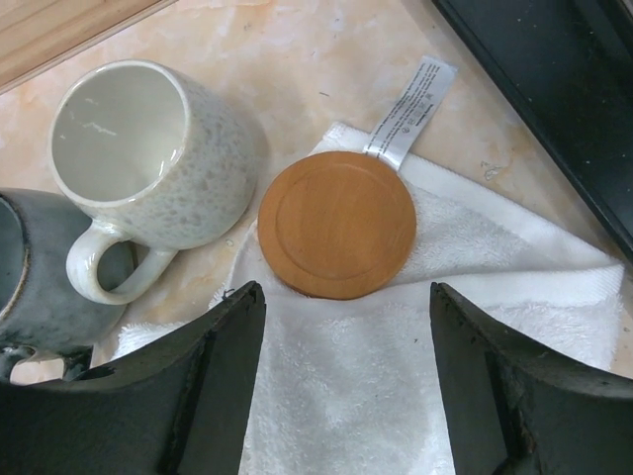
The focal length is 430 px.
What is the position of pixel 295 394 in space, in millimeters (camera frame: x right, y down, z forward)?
(-8, 64, 175)

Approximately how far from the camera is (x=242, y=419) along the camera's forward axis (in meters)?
0.12

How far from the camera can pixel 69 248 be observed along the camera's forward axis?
8.90 inches

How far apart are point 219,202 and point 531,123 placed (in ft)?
0.57

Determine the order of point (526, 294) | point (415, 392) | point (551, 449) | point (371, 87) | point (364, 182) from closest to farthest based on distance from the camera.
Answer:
point (551, 449) → point (415, 392) → point (526, 294) → point (364, 182) → point (371, 87)

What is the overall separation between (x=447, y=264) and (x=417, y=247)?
1.9 centimetres

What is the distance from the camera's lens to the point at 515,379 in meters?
0.07

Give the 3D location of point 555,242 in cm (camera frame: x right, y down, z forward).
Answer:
(13.0, 0.3, 22.3)

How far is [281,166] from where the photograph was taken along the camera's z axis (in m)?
0.28

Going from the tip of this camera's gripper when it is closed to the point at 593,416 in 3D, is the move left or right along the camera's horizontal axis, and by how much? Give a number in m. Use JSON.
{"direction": "right", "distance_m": 0.023}

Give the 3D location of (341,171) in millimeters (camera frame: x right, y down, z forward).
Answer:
(15, -39, 252)

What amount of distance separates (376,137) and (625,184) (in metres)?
0.14

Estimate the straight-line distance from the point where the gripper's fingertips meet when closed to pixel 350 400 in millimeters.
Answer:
58

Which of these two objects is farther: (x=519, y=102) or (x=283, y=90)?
(x=283, y=90)

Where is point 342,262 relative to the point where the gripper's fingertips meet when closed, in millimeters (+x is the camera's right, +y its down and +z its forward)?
(4, -6, 82)

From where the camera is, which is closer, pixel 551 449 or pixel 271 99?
pixel 551 449

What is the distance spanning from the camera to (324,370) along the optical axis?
0.18 metres

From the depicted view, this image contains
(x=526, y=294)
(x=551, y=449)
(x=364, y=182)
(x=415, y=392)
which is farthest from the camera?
(x=364, y=182)

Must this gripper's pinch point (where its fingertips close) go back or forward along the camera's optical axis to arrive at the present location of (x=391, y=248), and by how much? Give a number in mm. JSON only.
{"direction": "forward", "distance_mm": 81}

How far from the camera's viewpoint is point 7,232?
0.24 metres

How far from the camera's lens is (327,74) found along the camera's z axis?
0.29 metres

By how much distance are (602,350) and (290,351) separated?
0.15m

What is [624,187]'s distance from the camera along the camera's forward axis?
226mm

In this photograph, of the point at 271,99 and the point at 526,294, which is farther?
the point at 271,99

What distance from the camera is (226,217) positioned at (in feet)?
0.80

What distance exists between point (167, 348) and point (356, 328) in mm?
121

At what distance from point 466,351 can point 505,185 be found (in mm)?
170
